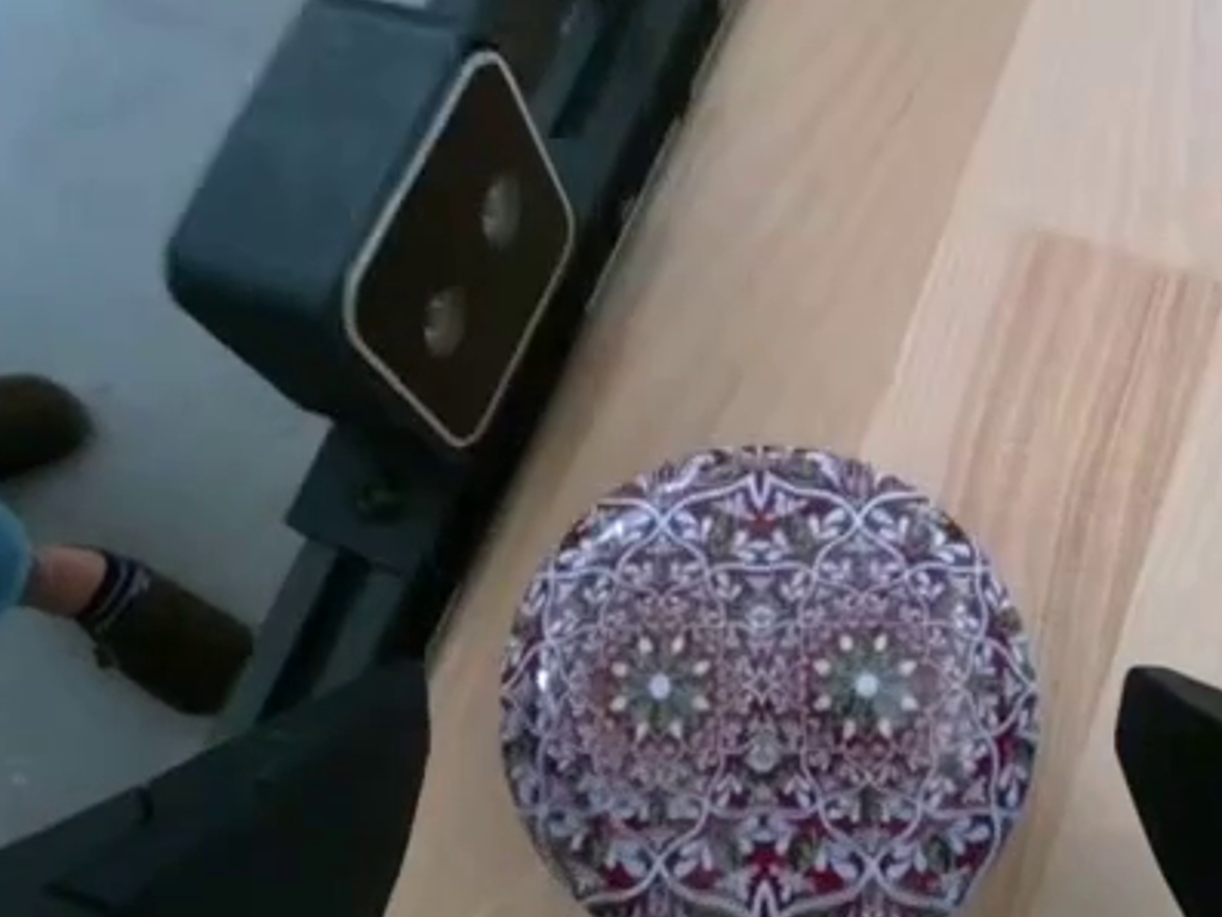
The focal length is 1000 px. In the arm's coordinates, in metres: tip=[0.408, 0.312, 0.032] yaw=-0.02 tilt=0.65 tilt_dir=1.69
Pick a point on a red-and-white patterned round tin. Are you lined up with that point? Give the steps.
Red-and-white patterned round tin: pixel (767, 706)
Going straight down, the gripper lands at: (786, 710)
Gap right in the image: about -0.003 m
Gap up in the image: about 0.000 m
Image right, in the arm's axes = (cos(yaw), sin(yaw)) = (cos(-0.02), sin(-0.02)) = (1.000, -0.020)
Image up, in the arm's axes = (-sin(yaw), cos(yaw)) = (0.020, 1.000)
Move = gap right * image right + gap up * image up = -0.003 * (1.000, -0.020) + 0.000 * (0.020, 1.000) = (-0.003, 0.000) m
Target = tip + move = (0.408, 0.312) + (-0.003, 0.000) = (0.405, 0.312) m
Length of the move = sqrt((-0.003)^2 + 0.000^2) = 0.003 m
Lined up (within 0.02 m)? 0.003 < 0.02, so yes
